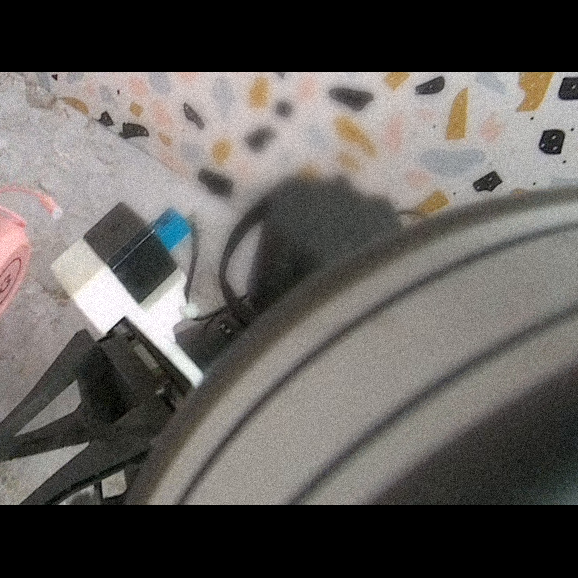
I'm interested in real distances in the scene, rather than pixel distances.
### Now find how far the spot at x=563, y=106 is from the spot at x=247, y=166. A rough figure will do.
around 14 inches

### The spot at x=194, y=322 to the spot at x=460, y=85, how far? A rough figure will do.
around 19 inches

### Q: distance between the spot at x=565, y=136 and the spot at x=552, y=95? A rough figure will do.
around 2 inches

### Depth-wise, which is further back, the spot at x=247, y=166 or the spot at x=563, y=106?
the spot at x=247, y=166

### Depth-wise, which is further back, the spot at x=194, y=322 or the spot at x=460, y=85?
the spot at x=460, y=85

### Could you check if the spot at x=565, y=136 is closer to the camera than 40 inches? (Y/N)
Y

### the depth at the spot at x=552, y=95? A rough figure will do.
around 26 inches

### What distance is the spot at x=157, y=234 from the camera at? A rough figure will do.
around 9 inches

